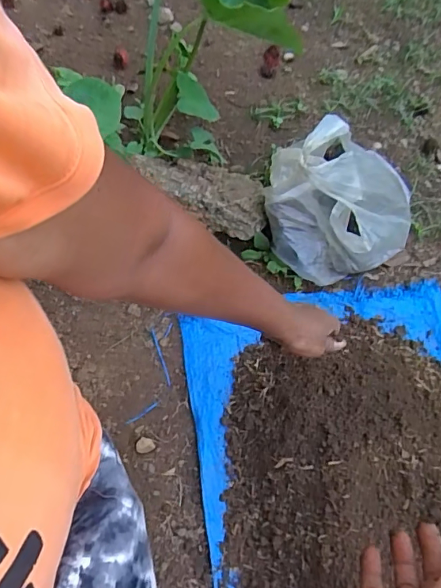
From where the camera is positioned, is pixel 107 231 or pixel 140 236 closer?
pixel 107 231

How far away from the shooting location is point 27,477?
17.6 centimetres

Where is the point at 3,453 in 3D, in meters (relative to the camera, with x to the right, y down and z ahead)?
(-0.078, 0.057, 0.166)

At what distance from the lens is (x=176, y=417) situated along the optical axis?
73.5 cm

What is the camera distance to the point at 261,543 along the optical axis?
63.9cm

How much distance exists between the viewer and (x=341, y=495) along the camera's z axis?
0.597 meters

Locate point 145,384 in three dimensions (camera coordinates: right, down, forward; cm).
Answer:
(-12.4, 15.0, 76.7)

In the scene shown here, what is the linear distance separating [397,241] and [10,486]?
30.01 inches

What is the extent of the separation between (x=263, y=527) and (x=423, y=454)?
9.64 inches

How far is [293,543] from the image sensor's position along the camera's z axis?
2.009ft

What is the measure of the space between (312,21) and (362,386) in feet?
3.366

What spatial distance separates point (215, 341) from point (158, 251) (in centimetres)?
48.6

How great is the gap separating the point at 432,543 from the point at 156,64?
3.543 ft

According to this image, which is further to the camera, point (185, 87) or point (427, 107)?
point (427, 107)

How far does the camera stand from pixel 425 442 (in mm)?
655

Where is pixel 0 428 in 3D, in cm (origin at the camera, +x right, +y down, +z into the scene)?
(-7.8, 4.8, 16.5)

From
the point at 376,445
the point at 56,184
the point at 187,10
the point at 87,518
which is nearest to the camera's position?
the point at 56,184

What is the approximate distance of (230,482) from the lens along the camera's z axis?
2.253 feet

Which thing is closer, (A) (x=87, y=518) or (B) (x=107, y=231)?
(B) (x=107, y=231)

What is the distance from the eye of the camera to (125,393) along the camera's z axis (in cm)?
75.7

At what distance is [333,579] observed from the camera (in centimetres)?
57.0

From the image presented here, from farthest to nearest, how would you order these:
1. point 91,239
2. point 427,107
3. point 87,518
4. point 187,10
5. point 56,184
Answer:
point 187,10 > point 427,107 > point 87,518 > point 91,239 > point 56,184

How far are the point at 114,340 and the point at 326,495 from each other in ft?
1.365
